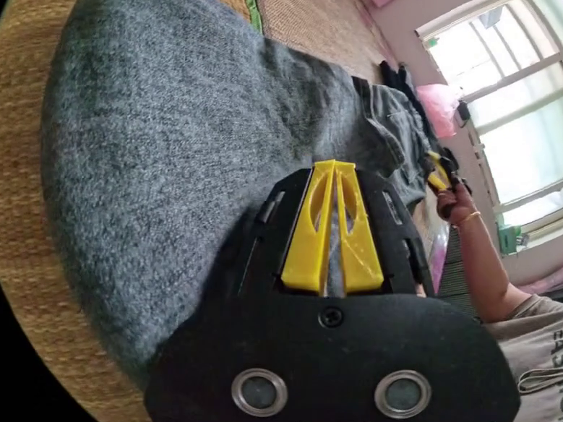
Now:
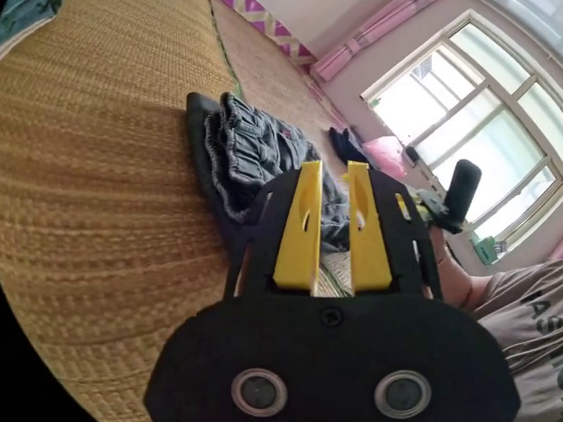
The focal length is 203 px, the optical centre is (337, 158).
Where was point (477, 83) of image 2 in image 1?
[544, 55]
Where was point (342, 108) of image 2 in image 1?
[393, 41]
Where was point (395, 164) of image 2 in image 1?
[446, 120]
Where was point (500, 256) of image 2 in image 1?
[518, 249]
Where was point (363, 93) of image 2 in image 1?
[419, 28]
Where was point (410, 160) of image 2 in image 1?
[460, 119]
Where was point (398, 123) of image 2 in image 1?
[452, 72]
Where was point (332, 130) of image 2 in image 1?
[384, 64]
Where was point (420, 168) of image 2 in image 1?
[468, 129]
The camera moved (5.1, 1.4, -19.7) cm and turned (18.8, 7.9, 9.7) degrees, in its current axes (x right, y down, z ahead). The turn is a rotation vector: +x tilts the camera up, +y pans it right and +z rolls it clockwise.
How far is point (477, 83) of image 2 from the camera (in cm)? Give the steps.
Same point in image 1: (544, 55)
Lens distortion: too large to triangulate
Estimated depth ≈ 158.8 cm
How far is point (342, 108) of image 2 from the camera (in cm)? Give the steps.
Same point in image 1: (393, 41)
Lens distortion: too large to triangulate
Estimated depth ≈ 197.0 cm
